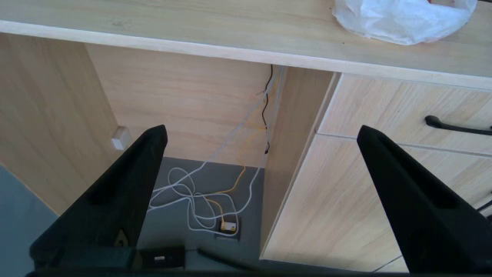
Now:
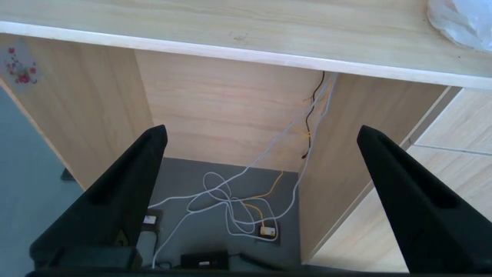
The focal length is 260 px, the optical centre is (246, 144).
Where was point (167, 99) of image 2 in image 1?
[124, 93]
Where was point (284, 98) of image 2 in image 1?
[239, 93]
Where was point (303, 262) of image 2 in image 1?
[260, 257]
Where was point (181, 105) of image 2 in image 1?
[139, 99]
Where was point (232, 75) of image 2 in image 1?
[184, 69]
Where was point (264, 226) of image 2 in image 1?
[224, 221]
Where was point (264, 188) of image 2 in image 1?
[227, 184]
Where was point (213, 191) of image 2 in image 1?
[176, 187]
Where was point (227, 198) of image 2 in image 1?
[190, 193]
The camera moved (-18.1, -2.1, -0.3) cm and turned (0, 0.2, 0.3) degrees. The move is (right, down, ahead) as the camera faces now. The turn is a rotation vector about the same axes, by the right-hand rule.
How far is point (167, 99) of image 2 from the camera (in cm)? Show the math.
Match in image 1: (124, 93)
Lens distortion: small
Without the rotation = (124, 93) rotated by (0, -0.2, -0.3) degrees = (123, 94)
Parallax in x = 123 - 167 = -44 px
Pixels from centre = 123 - 246 = -123 px
Depth = (focal length · move right - pixels from centre · move ahead) / parallax = (260 · (-18.1) - (-123) · (-0.3)) / (-44) = (-4706 - 36.9) / (-44) = -4742.9 / (-44) = 107.8 cm
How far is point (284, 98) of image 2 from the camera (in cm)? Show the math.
Match in image 1: (239, 93)
Lens distortion: small
Without the rotation = (239, 93) rotated by (0, -0.2, -0.3) degrees = (238, 93)
Parallax in x = 238 - 284 = -46 px
Pixels from centre = 238 - 246 = -8 px
Depth = (focal length · move right - pixels from centre · move ahead) / parallax = (260 · (-18.1) - (-8) · (-0.3)) / (-46) = (-4706 - 2.4) / (-46) = -4708.4 / (-46) = 102.4 cm
